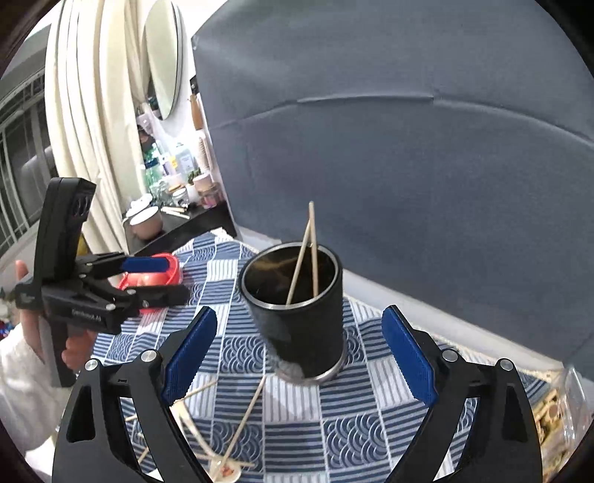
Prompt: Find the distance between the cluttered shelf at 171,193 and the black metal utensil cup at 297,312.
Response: approx. 810 millimetres

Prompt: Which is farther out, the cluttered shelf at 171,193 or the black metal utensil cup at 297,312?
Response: the cluttered shelf

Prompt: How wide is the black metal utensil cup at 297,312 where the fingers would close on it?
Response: approx. 90 millimetres

